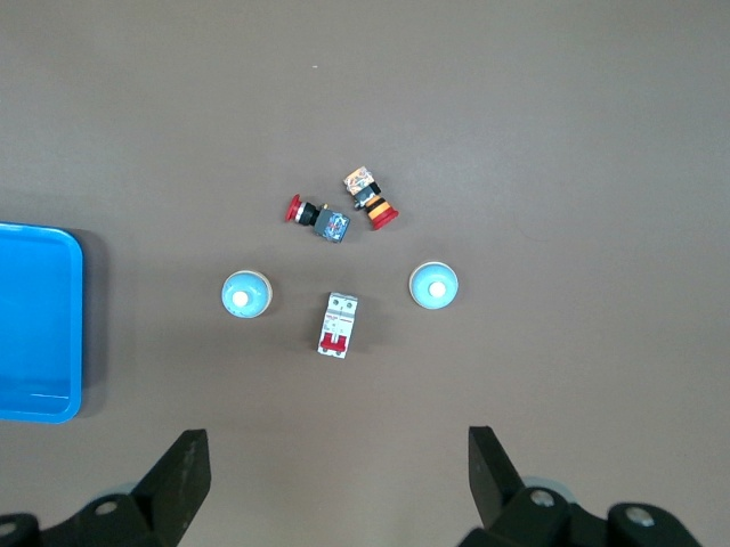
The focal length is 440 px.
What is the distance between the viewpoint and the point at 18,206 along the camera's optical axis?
22.79 inches

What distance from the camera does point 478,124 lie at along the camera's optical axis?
0.568 metres

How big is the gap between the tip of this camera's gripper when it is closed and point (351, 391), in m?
0.466

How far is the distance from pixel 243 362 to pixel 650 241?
58.0cm

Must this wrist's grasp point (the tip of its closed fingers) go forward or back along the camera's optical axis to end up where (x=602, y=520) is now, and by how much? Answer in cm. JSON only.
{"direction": "back", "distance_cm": 6.0}

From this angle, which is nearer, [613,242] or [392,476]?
[613,242]

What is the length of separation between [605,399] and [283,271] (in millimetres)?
486

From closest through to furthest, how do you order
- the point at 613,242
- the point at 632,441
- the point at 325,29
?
the point at 325,29 < the point at 613,242 < the point at 632,441

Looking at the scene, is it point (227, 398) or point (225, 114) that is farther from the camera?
point (227, 398)

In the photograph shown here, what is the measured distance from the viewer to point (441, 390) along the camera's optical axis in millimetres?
619

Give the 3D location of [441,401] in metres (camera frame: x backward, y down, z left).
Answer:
(-0.621, 0.178, -0.105)

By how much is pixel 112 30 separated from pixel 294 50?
0.230 metres

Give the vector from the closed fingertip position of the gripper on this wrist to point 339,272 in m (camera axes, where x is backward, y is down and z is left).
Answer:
(-0.431, -0.063, 0.027)

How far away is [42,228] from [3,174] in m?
0.102

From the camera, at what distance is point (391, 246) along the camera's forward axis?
1.937ft

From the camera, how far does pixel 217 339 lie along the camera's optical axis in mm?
607

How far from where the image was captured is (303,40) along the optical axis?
1.812ft

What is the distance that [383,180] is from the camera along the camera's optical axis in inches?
22.75

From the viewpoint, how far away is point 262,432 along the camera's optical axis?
2.055ft

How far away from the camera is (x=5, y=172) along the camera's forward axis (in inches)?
22.55

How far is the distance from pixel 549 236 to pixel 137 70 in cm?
57.6

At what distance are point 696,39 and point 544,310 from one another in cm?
39.1

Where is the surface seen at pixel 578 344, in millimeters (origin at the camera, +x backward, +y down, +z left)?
(-611, 97, -294)

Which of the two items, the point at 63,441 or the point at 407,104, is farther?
the point at 63,441

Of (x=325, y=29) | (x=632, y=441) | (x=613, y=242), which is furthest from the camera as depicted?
(x=632, y=441)

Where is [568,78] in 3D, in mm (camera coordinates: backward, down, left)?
(-560, -253, -257)

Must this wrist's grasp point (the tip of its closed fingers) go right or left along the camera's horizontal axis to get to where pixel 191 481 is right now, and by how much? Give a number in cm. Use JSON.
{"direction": "left", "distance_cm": 4.3}
